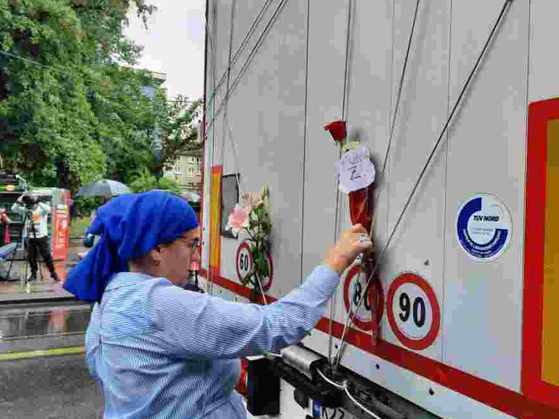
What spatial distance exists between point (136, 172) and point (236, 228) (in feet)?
88.1

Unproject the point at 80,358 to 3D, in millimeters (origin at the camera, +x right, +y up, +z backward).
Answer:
(-2308, -1727, -5860)

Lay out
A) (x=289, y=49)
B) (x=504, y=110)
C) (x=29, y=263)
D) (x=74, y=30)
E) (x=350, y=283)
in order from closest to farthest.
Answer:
(x=504, y=110), (x=350, y=283), (x=289, y=49), (x=29, y=263), (x=74, y=30)

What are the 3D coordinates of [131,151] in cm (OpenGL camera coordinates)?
(-718, 283, -2439)

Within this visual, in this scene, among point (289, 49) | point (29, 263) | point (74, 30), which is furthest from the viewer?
point (74, 30)

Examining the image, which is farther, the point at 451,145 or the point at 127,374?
the point at 127,374

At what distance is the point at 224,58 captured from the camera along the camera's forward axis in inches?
107

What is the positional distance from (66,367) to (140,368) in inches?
184

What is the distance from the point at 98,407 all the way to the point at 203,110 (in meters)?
2.95

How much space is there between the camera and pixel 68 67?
16618mm

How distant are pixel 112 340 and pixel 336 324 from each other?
0.72m

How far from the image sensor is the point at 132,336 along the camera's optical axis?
1446 mm

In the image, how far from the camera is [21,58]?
15.0 m

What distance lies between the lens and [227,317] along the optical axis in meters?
1.41

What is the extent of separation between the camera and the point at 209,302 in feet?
4.69

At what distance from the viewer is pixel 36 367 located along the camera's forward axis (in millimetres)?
5462

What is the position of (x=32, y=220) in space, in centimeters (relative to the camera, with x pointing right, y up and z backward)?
(-501, -23, -1019)

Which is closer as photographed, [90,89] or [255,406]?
[255,406]

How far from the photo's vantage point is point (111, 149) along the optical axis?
820 inches

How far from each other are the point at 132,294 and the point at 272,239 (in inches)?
29.2

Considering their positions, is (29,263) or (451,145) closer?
(451,145)

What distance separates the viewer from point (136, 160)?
85.6 ft

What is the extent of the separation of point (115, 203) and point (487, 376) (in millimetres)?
1128
